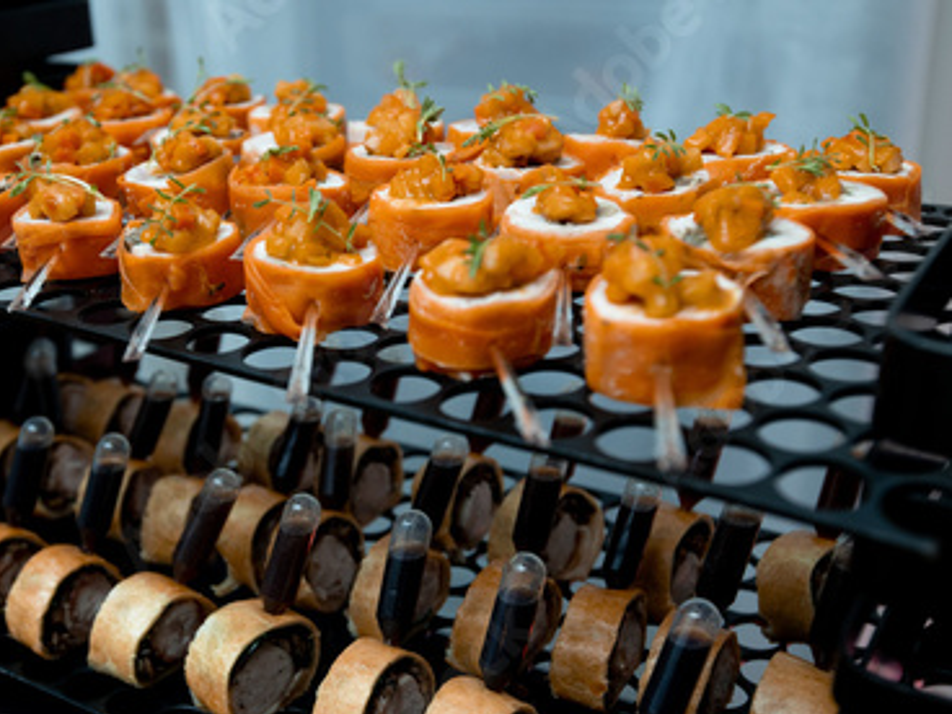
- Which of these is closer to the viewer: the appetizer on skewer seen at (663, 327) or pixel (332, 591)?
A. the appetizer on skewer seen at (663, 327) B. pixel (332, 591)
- A
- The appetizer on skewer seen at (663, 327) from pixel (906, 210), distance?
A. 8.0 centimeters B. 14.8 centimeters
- B
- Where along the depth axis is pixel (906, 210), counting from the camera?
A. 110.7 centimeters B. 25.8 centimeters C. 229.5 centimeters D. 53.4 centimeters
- D
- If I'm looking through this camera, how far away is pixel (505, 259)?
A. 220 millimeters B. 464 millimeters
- B
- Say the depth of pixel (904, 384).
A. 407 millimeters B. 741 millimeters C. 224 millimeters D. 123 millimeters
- A
